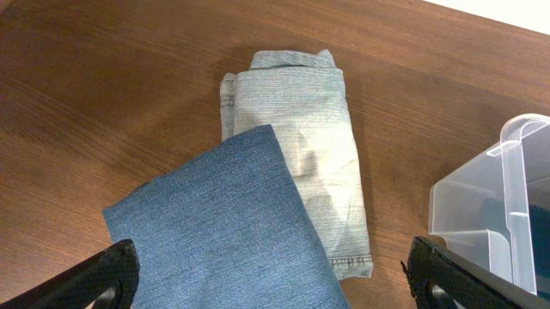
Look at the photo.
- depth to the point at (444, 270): 3.0 inches
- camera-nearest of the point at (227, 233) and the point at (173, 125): the point at (227, 233)
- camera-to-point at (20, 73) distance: 14.5 inches
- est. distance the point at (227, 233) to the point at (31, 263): 8.9 inches
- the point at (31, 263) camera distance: 11.3 inches
